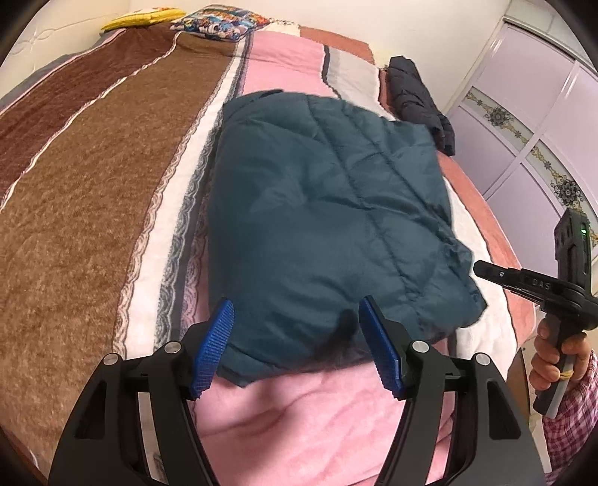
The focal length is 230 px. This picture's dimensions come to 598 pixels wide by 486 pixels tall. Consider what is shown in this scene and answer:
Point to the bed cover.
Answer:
(93, 186)

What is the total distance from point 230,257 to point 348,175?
10.4cm

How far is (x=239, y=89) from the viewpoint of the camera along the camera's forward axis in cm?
46.1

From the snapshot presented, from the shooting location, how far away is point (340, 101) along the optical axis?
0.736 ft

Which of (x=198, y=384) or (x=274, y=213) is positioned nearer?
(x=198, y=384)

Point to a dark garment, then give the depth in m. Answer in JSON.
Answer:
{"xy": [418, 97], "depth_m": 0.856}

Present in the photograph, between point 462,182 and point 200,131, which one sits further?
point 462,182

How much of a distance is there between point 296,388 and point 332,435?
2.55 inches

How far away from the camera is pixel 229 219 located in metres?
0.153

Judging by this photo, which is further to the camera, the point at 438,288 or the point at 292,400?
the point at 292,400

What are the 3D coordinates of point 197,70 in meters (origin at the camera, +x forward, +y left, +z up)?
(0.493, 0.299, 0.520)

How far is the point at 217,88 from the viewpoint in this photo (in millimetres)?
435

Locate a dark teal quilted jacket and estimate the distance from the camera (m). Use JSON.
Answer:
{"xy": [321, 224], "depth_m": 0.148}

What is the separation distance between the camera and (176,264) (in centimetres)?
20.0

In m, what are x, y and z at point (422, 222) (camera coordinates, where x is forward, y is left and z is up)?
(0.161, -0.098, 0.018)

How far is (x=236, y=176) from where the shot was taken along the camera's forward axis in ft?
0.547

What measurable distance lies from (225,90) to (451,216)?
1.732ft

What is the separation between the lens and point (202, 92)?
15.79 inches

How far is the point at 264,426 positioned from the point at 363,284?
15.0cm

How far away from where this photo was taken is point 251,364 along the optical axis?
0.398ft
